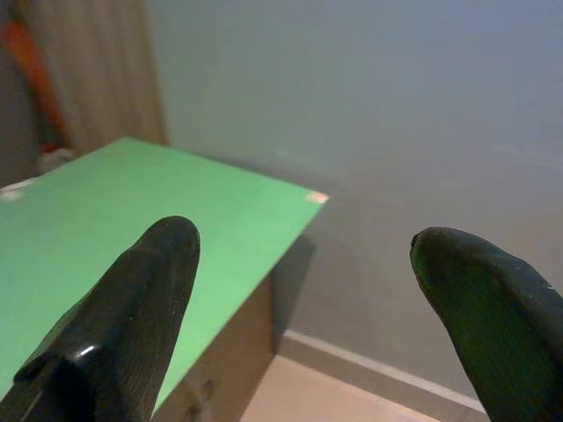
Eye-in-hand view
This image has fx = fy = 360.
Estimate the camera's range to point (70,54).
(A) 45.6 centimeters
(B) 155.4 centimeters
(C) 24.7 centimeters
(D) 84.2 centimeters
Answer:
(D)
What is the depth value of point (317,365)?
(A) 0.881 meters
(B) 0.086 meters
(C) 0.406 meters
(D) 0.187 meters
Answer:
(A)
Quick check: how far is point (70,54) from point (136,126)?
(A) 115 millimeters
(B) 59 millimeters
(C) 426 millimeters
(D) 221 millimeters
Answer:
(D)
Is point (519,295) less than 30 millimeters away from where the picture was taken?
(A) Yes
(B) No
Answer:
(B)
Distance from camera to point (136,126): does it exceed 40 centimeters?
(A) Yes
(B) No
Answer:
(A)
